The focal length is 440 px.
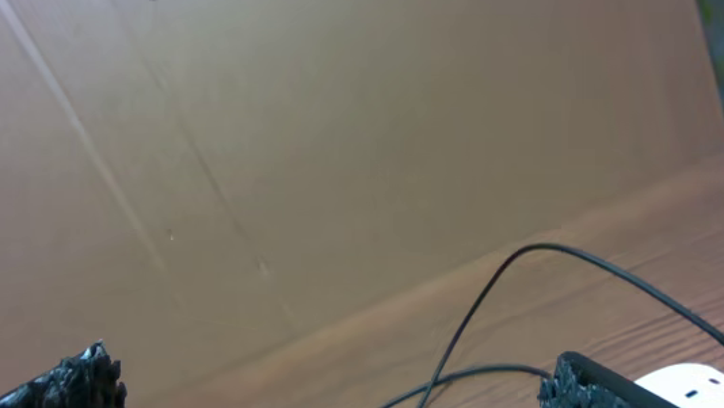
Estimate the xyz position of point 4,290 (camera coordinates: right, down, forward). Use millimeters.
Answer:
(-560, 136, 654)

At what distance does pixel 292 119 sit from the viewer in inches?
23.63

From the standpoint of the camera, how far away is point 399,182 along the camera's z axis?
2.034 ft

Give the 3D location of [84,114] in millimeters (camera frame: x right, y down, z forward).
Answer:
(-390, -126, 597)

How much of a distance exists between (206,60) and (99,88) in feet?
0.518

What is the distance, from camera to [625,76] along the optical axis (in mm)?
591

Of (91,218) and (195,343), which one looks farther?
(195,343)

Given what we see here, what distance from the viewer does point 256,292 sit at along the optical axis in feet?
2.147

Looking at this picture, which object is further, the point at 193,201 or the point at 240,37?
the point at 193,201

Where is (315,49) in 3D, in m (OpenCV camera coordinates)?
(-0.062, -0.204, 0.580)

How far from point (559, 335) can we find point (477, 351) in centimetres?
7.9

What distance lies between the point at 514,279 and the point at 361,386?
0.227 m

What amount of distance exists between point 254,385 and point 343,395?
16.7 cm

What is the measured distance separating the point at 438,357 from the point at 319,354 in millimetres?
186

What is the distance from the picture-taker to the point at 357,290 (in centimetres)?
65.4

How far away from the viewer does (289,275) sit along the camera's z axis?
649 mm

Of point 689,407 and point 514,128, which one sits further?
point 514,128

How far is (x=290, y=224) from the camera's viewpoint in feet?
2.074

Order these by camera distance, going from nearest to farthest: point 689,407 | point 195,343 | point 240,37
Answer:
1. point 689,407
2. point 240,37
3. point 195,343

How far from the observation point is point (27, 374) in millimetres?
684

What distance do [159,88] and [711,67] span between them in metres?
0.729

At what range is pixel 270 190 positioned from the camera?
622 millimetres

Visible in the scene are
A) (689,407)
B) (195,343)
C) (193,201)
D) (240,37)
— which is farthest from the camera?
(195,343)
